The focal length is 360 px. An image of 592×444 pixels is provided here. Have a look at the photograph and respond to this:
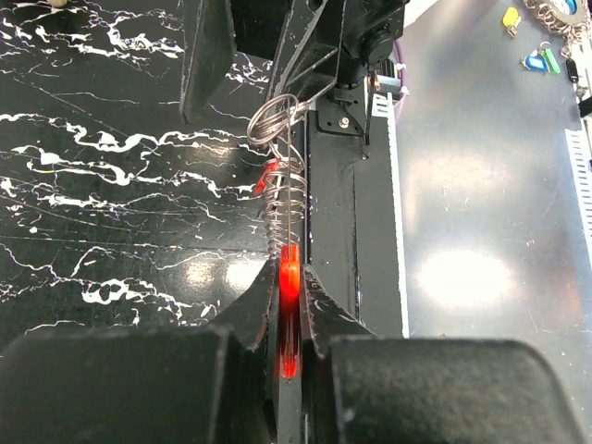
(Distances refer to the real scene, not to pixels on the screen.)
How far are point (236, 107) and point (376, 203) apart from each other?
0.22 metres

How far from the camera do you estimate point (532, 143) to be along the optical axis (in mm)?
590

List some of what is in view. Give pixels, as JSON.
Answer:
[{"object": "keyring", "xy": [279, 194]}]

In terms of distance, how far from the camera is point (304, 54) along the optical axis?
0.21 metres

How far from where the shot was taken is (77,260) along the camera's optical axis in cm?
37.3

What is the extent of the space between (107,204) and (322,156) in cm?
26.4

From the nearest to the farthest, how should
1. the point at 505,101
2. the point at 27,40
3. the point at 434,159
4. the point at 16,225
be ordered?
the point at 16,225, the point at 27,40, the point at 434,159, the point at 505,101

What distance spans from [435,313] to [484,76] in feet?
1.33

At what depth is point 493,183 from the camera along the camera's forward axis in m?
0.55

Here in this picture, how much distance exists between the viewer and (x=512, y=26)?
25.25 inches

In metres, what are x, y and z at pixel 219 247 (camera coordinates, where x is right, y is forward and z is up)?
(-0.089, 0.416, -0.025)

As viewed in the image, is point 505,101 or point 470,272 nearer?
point 470,272

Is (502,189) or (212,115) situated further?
(502,189)

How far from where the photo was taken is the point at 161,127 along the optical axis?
0.43 meters

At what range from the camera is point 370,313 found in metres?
0.44

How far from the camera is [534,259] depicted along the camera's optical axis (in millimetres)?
533

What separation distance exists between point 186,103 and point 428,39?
0.52 m

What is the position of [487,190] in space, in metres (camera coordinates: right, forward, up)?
(0.287, 0.540, 0.053)
